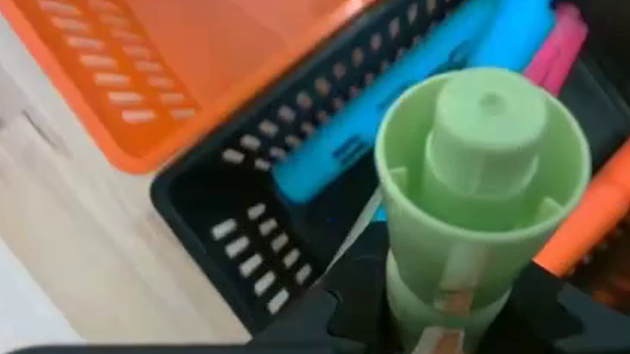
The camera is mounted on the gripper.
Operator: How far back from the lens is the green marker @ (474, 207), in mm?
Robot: Roughly 48 mm
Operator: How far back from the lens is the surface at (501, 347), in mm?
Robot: Roughly 73 mm
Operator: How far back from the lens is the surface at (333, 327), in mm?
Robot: Roughly 63 mm
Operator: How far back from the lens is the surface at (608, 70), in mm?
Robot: Roughly 164 mm
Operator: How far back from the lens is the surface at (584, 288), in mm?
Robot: Roughly 145 mm
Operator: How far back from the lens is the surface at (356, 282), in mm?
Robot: Roughly 76 mm
